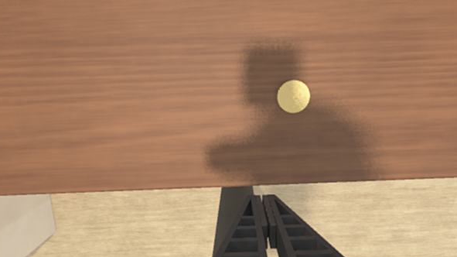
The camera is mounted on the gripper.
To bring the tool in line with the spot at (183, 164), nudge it left.
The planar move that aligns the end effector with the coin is 1.4 inches right and 1.9 inches up.
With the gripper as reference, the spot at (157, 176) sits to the left.
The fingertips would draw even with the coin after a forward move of 4.4 inches.
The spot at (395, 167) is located 6.7 inches from the end effector's fingertips.
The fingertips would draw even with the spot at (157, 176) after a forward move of 4.6 inches.
